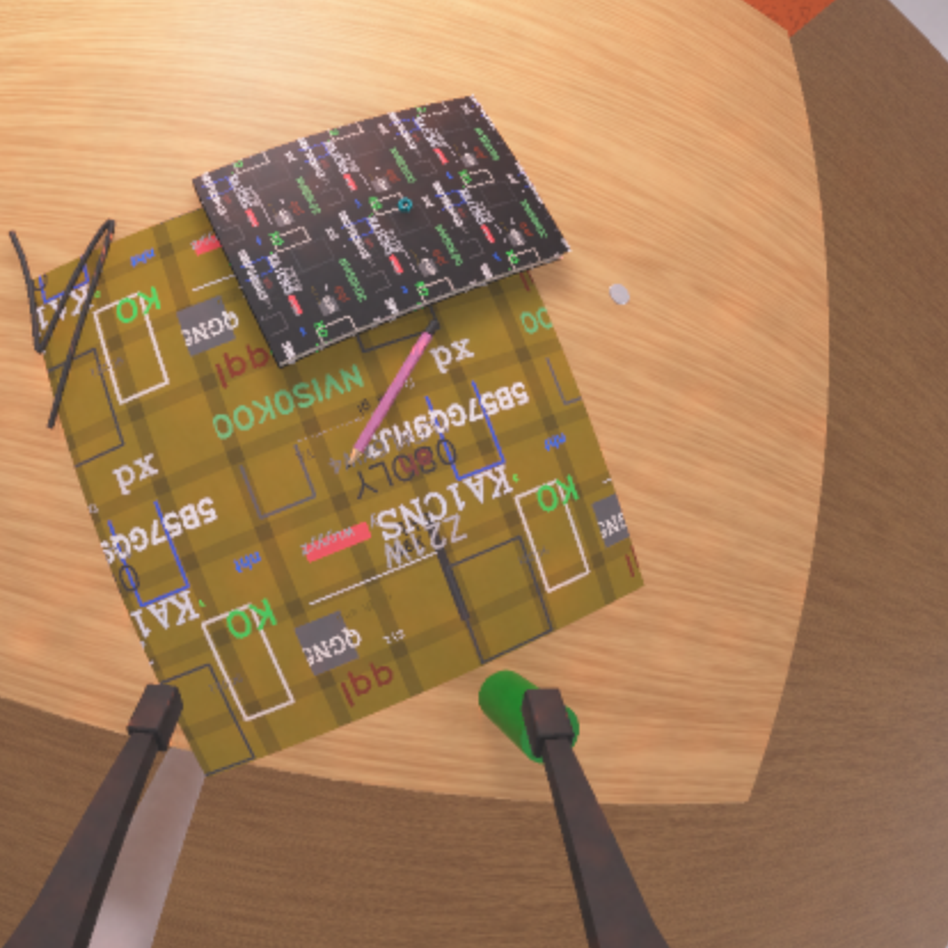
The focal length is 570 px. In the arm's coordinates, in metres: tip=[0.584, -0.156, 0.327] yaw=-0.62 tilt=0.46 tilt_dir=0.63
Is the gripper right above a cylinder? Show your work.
Cylinder: pixel (507, 708)
Spot straight below the gripper: (315, 583)
Error right in the picture ≈ 0.122 m
Error up in the picture ≈ -0.080 m
Picture right, in the arm's axes = (cos(yaw), sin(yaw)) = (cos(-0.62), sin(-0.62)) = (0.814, -0.581)
Picture up, in the arm's axes = (-sin(yaw), cos(yaw)) = (0.581, 0.814)
Move = error right · picture right + error up · picture up = 0.122 · (0.814, -0.581) + (-0.080) · (0.581, 0.814) = (0.053, -0.136) m
Goal = tip + move = (0.584, -0.156) + (0.053, -0.136) = (0.637, -0.292) m
Distance to move = √(0.053² + (-0.136)²) = 0.146 m
Lined up (within 0.02 m)? 0.146 ≥ 0.02, so no
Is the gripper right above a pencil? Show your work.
Pencil: pixel (392, 392)
Spot straight below the gripper: (315, 583)
Error right in the picture ≈ 0.053 m
Error up in the picture ≈ 0.134 m
Picture right, in the arm's axes = (cos(yaw), sin(yaw)) = (cos(-0.62), sin(-0.62)) = (0.814, -0.581)
Picture up, in the arm's axes = (-sin(yaw), cos(yaw)) = (0.581, 0.814)
Move = error right · picture right + error up · picture up = 0.053 · (0.814, -0.581) + 0.134 · (0.581, 0.814) = (0.121, 0.078) m
Goal = tip + move = (0.584, -0.156) + (0.121, 0.078) = (0.705, -0.078) m
Distance to move = √(0.121² + 0.078²) = 0.144 m
Lined up (within 0.02 m)? 0.144 ≥ 0.02, so no
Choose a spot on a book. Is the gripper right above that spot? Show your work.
Book: pixel (351, 232)
Spot straight below the gripper: (315, 583)
Error right in the picture ≈ 0.021 m
Error up in the picture ≈ 0.255 m
Picture right, in the arm's axes = (cos(yaw), sin(yaw)) = (cos(-0.62), sin(-0.62)) = (0.814, -0.581)
Picture up, in the arm's axes = (-sin(yaw), cos(yaw)) = (0.581, 0.814)
Move = error right · picture right + error up · picture up = 0.021 · (0.814, -0.581) + 0.255 · (0.581, 0.814) = (0.165, 0.195) m
Goal = tip + move = (0.584, -0.156) + (0.165, 0.195) = (0.749, 0.039) m
Distance to move = √(0.165² + 0.195²) = 0.255 m
Lined up (within 0.02 m)? 0.255 ≥ 0.02, so no
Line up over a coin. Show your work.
Coin: pixel (619, 294)
Spot straight below the gripper: (315, 583)
Error right in the picture ≈ 0.247 m
Error up in the picture ≈ 0.236 m
Picture right, in the arm's axes = (cos(yaw), sin(yaw)) = (cos(-0.62), sin(-0.62)) = (0.814, -0.581)
Picture up, in the arm's axes = (-sin(yaw), cos(yaw)) = (0.581, 0.814)
Move = error right · picture right + error up · picture up = 0.247 · (0.814, -0.581) + 0.236 · (0.581, 0.814) = (0.338, 0.049) m
Goal = tip + move = (0.584, -0.156) + (0.338, 0.049) = (0.922, -0.107) m
Distance to move = √(0.338² + 0.049²) = 0.342 m
Lined up to begin with (within 0.02 m)? 0.342 ≥ 0.02, so no
